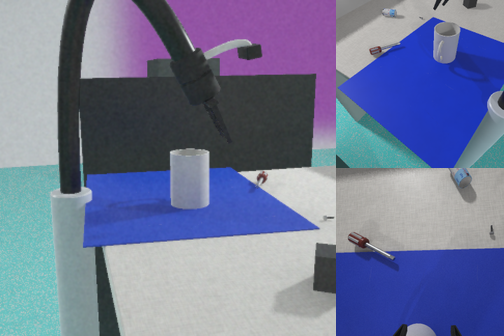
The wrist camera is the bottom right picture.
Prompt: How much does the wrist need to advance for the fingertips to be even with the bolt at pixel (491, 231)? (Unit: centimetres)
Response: 18.5 centimetres.

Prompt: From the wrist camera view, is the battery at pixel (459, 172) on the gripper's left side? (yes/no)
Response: No.

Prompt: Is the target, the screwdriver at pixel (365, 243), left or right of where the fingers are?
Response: Left.

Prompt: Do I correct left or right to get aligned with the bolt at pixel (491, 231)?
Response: Right.

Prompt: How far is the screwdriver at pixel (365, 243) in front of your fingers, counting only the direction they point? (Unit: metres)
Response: 0.191 metres.

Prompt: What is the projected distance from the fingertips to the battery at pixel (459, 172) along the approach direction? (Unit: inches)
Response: 9.2 inches.

